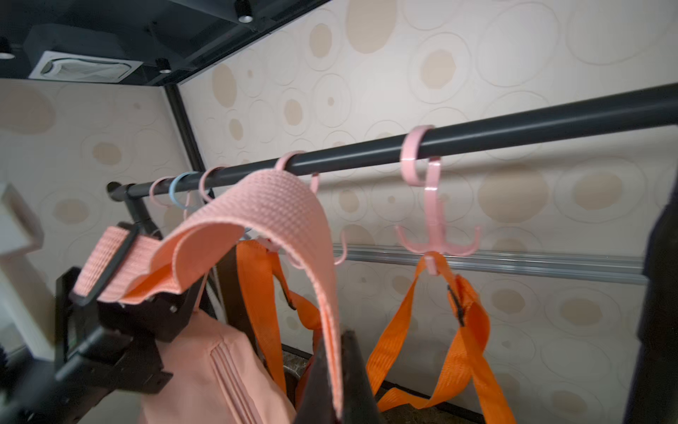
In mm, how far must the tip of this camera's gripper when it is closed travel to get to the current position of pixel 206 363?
160

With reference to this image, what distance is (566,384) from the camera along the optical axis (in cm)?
50.2

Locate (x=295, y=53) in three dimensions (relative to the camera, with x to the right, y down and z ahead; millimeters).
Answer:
(-96, -330, 534)

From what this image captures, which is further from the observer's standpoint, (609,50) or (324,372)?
(609,50)

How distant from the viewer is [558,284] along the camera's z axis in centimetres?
44.5

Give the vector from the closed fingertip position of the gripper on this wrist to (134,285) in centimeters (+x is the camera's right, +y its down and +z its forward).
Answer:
(-13.6, -0.4, 6.2)

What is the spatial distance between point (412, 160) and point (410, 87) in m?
0.362

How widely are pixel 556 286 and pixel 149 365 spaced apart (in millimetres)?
615

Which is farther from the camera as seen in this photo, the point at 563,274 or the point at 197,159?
the point at 197,159

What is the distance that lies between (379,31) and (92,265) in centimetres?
50.9

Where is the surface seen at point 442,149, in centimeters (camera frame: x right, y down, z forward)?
(6.8, -3.7, 15.2)

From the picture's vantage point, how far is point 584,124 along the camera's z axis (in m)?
0.126

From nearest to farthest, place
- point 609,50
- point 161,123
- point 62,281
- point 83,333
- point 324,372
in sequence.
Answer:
1. point 324,372
2. point 83,333
3. point 62,281
4. point 609,50
5. point 161,123

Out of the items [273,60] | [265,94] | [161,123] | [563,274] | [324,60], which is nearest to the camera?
[563,274]

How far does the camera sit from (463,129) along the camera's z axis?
0.483 ft

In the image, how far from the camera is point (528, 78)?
0.369 m

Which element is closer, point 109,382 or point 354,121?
point 109,382

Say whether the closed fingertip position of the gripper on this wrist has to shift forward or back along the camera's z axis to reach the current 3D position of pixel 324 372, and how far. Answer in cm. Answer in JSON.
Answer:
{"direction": "back", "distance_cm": 2.2}

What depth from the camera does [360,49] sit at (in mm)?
468

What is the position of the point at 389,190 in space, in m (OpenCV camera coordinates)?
(0.118, -0.042, 0.539)

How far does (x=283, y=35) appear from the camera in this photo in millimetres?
533

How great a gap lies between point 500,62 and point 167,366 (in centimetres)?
54.6

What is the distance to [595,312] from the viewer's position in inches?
17.05

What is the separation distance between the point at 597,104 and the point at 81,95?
36.59 inches

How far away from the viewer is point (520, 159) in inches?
16.07

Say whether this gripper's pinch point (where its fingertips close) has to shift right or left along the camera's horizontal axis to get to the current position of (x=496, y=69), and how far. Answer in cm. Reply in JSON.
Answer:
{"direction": "right", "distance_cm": 25.5}

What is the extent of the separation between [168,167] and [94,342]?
2.528 ft
